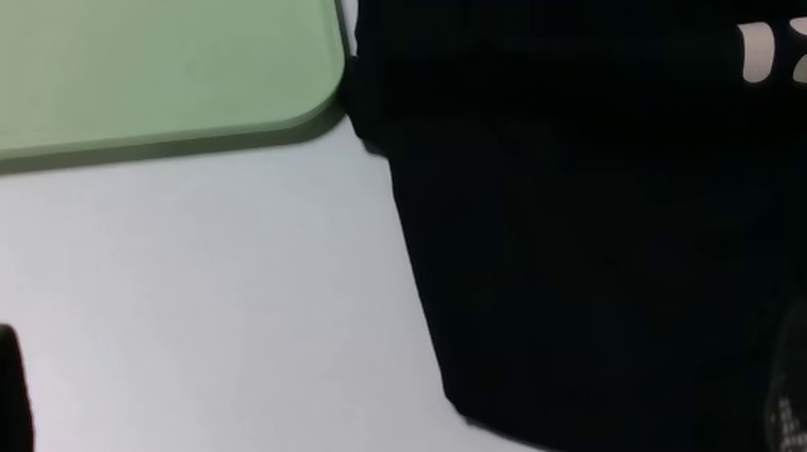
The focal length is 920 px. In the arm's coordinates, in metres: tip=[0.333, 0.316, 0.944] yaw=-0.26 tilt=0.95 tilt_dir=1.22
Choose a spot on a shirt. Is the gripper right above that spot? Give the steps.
Shirt: at (568, 167)
Where the gripper would land: below the image
Gap right in the image ≈ 0.116 m
Gap up in the image ≈ 0.165 m
Image right, in the arm's axes = (cos(yaw), sin(yaw)) = (cos(-0.26), sin(-0.26)) = (0.966, -0.257)
Image up, in the arm's axes = (-sin(yaw), cos(yaw)) = (0.257, 0.966)
Move = gap right · image right + gap up · image up = 0.116 · (0.966, -0.257) + 0.165 · (0.257, 0.966) = (0.154, 0.130) m
New position = tip + move = (0.333, 0.316) + (0.154, 0.130) = (0.487, 0.446) m
Distance to move = √(0.154² + 0.130²) = 0.202 m
Lined up (within 0.02 m)? 0.202 ≥ 0.02, so no
